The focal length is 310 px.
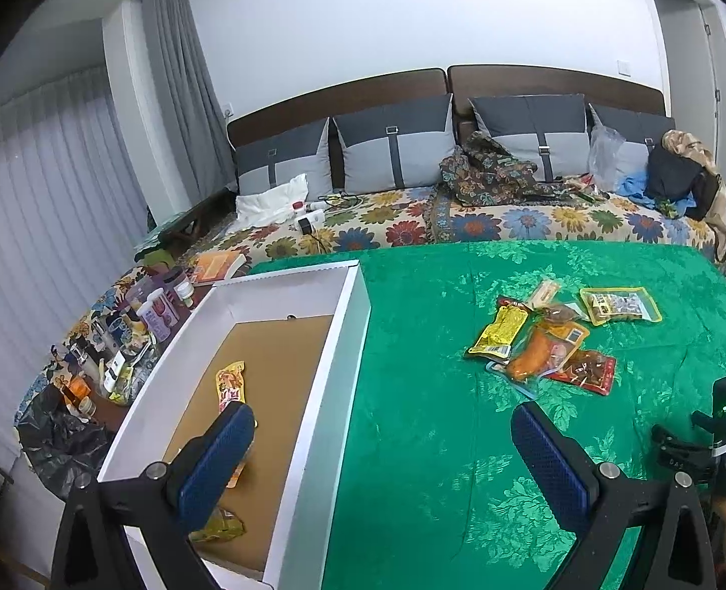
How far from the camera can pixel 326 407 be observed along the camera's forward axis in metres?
0.329

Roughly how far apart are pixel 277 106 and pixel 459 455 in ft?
5.841

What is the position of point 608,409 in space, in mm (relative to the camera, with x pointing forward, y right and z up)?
(285, 315, -142)

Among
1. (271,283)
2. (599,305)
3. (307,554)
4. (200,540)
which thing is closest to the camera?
(307,554)

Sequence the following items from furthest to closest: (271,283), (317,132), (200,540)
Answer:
(317,132) > (271,283) > (200,540)

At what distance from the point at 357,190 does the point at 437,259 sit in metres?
0.888

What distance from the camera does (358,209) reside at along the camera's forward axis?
125.6 cm

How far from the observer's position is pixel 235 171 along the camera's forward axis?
168.6 cm

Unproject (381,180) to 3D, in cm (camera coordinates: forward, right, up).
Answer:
(135.4, 7.9, 52.3)

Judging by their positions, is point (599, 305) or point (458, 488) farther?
point (599, 305)

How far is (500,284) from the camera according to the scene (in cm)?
54.4

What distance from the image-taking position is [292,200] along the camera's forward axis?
55.66 inches

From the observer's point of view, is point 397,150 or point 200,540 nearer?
point 200,540

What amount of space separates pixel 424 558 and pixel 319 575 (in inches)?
4.39

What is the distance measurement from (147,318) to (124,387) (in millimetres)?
226

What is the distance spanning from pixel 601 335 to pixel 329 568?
49.8cm

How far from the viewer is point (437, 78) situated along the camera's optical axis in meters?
1.208

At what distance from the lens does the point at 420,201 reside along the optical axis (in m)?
1.194

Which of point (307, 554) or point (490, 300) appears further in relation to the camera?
point (490, 300)

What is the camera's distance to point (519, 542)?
0.675 feet

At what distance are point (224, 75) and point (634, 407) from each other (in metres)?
2.286

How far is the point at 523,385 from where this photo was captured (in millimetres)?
359

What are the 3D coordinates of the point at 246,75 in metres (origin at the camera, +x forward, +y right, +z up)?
(1.424, -0.709, 1.320)
